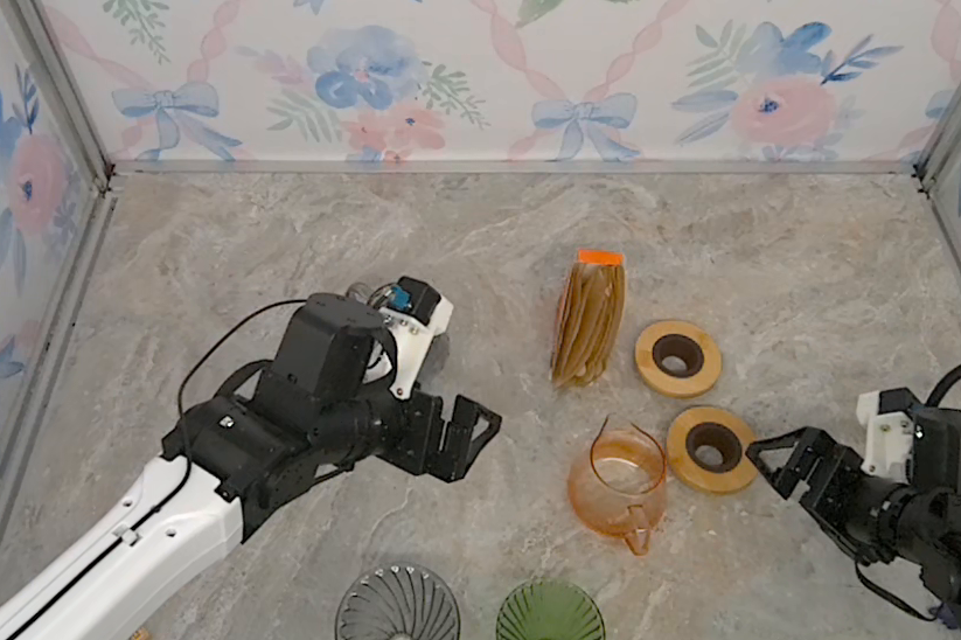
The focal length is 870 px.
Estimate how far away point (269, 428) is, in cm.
57.4
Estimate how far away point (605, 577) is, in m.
0.88
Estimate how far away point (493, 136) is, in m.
1.25
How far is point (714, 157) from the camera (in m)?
1.29
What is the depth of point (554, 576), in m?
0.88
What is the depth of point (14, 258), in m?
1.07
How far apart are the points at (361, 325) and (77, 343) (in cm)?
60.8
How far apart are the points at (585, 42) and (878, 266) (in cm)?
48.6
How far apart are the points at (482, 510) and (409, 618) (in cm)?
14.3
